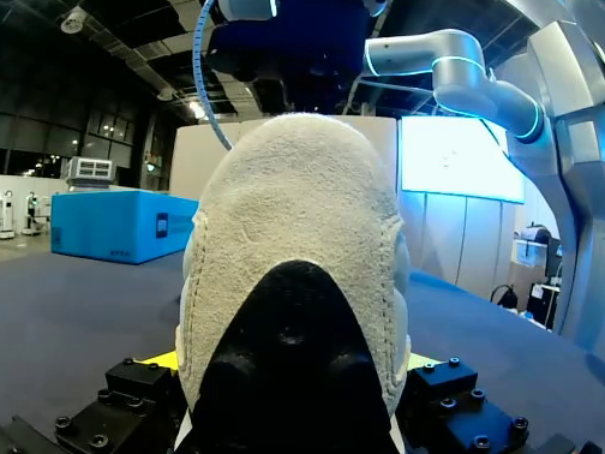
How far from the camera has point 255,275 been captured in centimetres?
6.8

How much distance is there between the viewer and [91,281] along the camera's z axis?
26.6cm

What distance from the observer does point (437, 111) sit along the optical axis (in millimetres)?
4876

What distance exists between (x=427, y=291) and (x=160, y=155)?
7.073 metres

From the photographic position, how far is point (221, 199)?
0.077 metres

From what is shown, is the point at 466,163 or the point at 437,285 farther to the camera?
the point at 466,163

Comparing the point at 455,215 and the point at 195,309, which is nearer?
the point at 195,309

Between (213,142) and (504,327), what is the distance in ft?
9.389

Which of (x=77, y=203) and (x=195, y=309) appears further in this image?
(x=77, y=203)

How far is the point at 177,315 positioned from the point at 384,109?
20.522 ft

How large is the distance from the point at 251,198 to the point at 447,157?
2077mm

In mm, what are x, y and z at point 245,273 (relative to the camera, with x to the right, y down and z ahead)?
(-16, 13, 69)

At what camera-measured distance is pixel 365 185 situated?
0.258ft

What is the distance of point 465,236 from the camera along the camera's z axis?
83.65 inches

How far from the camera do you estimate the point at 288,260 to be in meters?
0.068

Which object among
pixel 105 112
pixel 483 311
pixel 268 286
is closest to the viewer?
pixel 268 286

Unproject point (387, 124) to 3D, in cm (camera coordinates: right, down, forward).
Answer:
(76.7, -94.4, 209.0)

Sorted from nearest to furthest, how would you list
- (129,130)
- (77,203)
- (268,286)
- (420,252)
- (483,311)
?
1. (268,286)
2. (483,311)
3. (77,203)
4. (420,252)
5. (129,130)

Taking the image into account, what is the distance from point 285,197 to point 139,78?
699.3cm

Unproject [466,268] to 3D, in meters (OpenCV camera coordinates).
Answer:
(1.639, 0.370, 2.129)

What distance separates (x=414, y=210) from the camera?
207.4 cm

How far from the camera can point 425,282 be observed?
47.1 centimetres

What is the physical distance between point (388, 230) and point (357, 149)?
28 millimetres
